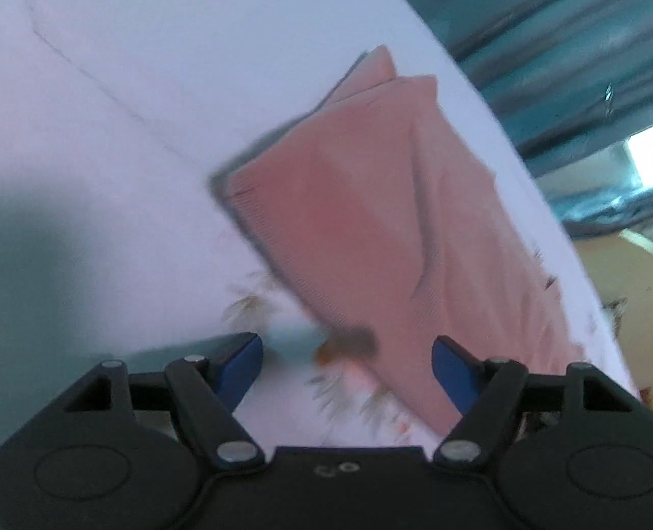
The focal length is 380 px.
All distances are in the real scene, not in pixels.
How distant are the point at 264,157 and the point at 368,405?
0.473ft

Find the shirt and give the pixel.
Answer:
(374, 224)

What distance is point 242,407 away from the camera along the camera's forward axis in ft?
0.501

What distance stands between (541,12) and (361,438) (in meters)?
1.314

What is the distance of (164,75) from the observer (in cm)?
16.8

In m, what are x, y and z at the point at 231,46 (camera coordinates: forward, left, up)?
(0.205, 0.062, 0.136)

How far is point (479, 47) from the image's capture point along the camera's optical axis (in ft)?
3.477

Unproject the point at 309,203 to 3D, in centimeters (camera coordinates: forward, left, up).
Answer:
(20.4, 0.9, 3.3)

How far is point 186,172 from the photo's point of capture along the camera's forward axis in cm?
16.8

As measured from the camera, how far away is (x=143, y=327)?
0.445 feet

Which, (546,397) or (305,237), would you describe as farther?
(305,237)

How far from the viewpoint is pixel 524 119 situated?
1140mm

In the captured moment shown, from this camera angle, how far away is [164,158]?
0.162 meters

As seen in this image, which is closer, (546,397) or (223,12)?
(546,397)

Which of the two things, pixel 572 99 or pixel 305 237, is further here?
pixel 572 99

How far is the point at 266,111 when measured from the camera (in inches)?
8.27

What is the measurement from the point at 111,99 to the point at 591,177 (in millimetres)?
1575

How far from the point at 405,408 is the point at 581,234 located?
1.426 m
